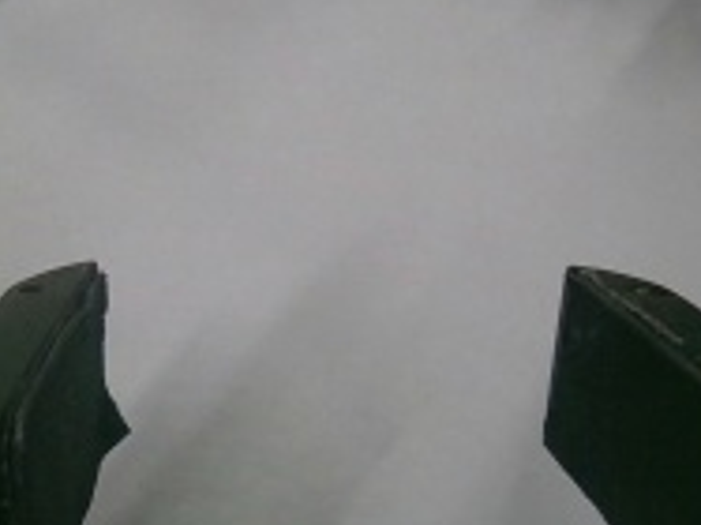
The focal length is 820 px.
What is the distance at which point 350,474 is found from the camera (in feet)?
0.43

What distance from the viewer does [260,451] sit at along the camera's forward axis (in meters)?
0.13

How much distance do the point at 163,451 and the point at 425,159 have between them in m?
0.08

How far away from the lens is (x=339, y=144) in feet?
0.52

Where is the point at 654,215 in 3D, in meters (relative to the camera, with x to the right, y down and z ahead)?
(0.059, -0.009, 0.170)

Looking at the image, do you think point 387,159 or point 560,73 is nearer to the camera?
point 387,159

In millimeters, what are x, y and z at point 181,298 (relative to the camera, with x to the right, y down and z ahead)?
(-29, 6, 138)

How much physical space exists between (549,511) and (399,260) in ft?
0.16

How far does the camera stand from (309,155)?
156 millimetres

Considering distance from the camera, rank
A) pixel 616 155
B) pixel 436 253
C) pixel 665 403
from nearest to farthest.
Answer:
pixel 665 403 < pixel 436 253 < pixel 616 155

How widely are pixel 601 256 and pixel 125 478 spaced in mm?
98

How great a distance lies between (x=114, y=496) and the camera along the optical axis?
4.74 inches

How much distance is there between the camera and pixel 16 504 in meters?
0.06

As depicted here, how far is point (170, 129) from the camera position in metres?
0.15

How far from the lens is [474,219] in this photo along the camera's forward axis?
0.16 metres

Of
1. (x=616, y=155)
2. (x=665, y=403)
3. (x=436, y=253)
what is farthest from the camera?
(x=616, y=155)

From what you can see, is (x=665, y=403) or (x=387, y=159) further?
(x=387, y=159)

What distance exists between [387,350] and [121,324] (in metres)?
0.05

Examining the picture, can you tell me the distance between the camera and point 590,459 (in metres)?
0.09

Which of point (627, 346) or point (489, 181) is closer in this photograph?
point (627, 346)

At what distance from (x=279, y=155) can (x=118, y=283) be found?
0.04 metres

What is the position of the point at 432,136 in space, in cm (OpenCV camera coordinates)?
(1.6, -2.4, 16.5)

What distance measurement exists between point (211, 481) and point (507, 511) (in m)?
0.05
